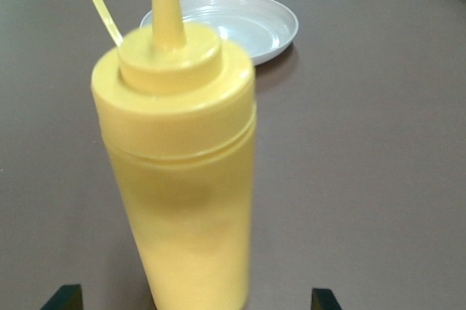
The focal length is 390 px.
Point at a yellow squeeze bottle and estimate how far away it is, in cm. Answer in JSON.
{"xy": [173, 92], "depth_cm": 12.7}
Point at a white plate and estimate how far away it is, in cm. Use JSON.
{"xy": [249, 19], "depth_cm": 53.6}
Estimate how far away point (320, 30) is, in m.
0.525
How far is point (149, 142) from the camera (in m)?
0.130
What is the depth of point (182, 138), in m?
0.130
